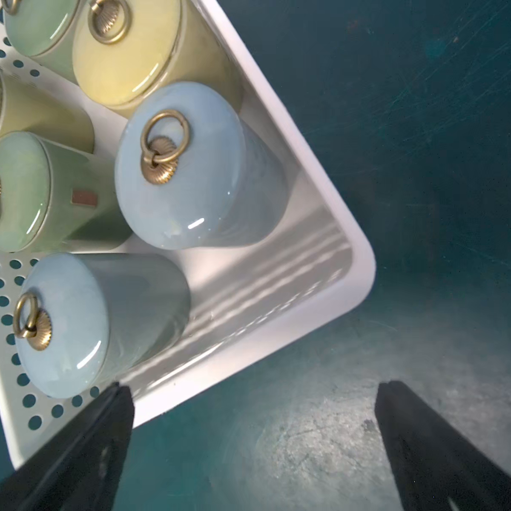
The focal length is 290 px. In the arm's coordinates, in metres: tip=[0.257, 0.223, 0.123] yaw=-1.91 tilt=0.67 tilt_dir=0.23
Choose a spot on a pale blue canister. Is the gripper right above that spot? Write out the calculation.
Pale blue canister: pixel (193, 167)
Going straight down, the gripper lands at: (315, 335)
Gap right in the image ≈ -0.042 m
Gap up in the image ≈ 0.089 m
Image right, in the arm's axes = (cos(yaw), sin(yaw)) = (cos(-1.91), sin(-1.91)) = (-0.333, -0.943)
Image up, in the arm's axes = (-sin(yaw), cos(yaw)) = (0.943, -0.333)
Move = gap right * image right + gap up * image up = -0.042 * (-0.333, -0.943) + 0.089 * (0.943, -0.333) = (0.098, 0.010) m
Target = tip + move = (0.257, 0.223) + (0.098, 0.010) = (0.355, 0.233) m
Distance to move = sqrt(0.098^2 + 0.010^2) = 0.099 m
Lined up (within 0.02 m)? 0.099 >= 0.02, so no
